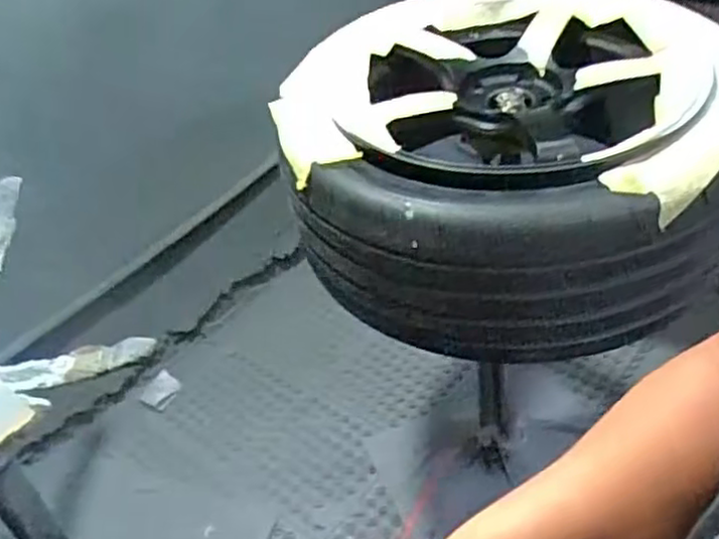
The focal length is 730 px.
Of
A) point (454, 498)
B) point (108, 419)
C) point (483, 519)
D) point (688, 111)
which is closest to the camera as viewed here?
point (483, 519)

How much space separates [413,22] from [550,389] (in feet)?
3.487

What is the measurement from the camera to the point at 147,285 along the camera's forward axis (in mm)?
2097

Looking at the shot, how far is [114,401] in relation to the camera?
1.973 meters

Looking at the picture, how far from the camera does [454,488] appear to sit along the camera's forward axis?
1692mm

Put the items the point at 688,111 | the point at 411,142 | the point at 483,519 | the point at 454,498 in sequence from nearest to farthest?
the point at 483,519
the point at 688,111
the point at 411,142
the point at 454,498

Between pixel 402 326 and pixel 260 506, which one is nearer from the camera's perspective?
pixel 402 326

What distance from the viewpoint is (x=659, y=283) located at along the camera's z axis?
0.834 metres

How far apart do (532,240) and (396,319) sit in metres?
0.222

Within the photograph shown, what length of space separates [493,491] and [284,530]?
48.2cm

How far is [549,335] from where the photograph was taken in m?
0.860

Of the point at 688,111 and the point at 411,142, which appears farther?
the point at 411,142

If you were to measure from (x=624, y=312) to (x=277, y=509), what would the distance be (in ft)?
3.640

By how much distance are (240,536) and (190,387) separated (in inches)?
20.61

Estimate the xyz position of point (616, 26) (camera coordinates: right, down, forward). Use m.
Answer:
(0.393, -0.371, 1.098)

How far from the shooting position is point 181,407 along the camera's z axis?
196.5 cm

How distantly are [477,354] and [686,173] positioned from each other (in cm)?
31.6

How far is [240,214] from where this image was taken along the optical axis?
83.10 inches

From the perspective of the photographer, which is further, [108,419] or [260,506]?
[108,419]

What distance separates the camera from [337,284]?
0.971 m

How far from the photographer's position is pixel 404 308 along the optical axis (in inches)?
34.78

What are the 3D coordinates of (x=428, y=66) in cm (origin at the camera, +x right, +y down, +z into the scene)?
(10.1, -29.6, 106.5)

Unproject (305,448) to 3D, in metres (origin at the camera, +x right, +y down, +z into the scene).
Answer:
(-0.133, 0.448, 1.844)
